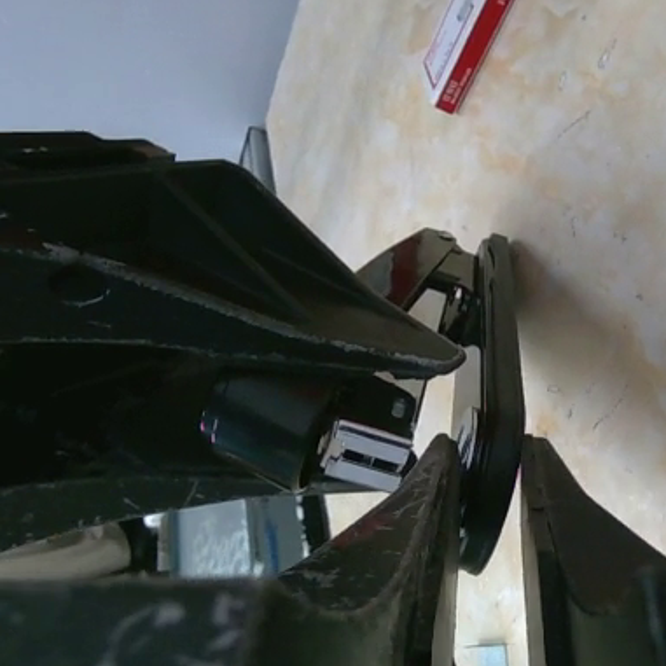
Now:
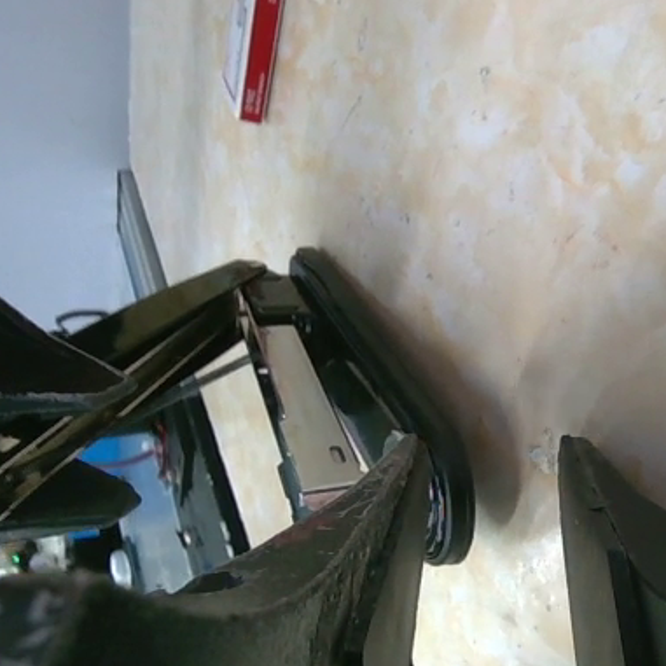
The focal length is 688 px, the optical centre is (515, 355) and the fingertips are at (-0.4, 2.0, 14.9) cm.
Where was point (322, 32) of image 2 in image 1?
[554, 42]
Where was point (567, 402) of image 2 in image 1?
out of view
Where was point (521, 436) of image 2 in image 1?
out of view
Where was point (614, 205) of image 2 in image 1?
out of view
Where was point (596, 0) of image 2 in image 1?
out of view
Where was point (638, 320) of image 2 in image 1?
out of view
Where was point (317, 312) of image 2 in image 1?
[477, 293]
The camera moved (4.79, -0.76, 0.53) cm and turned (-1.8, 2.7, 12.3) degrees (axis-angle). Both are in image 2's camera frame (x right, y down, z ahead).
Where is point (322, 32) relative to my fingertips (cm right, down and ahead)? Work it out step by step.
Same point in image 1: (554, 42)
Lens distortion: small
Without the rotation = (554, 42) rotated by (1.8, -2.7, -12.3) degrees = (451, 18)
Parallax in x = 451 - 322 = 129 px
Pixels from centre = 451 - 515 = -64 px
Depth = (focal length × move right - pixels from centre × move ahead) / parallax = (688 × 4.79 - (-64) × 0.53) / 129 = (3295.52 - (-33.92)) / 129 = 3329.44 / 129 = 25.8 cm
Right of the camera ≈ -7.3 cm
Down from the camera ≈ -12.3 cm
From the fingertips = (right, down, depth) - fingertips = (-7.3, -12.3, 25.8) - (-0.4, 2.0, 14.9) = (-6.9, -14.3, 10.9) cm
Between the fingers? no
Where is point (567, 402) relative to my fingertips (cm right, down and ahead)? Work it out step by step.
Same point in image 1: out of view, so can't triangulate
Estimated depth ≈ 15.6 cm
Right of the camera = (x - centre x) × depth / focal length = (567 - 515) × 15.6 / 688 = 1.2 cm
Down from the camera = (y - centre y) × depth / focal length = (402 - 355) × 15.6 / 688 = 1.1 cm
From the fingertips = (right, down, depth) - fingertips = (1.2, 1.1, 15.6) - (-0.4, 2.0, 14.9) = (1.6, -0.9, 0.7) cm
Between the fingers? maybe
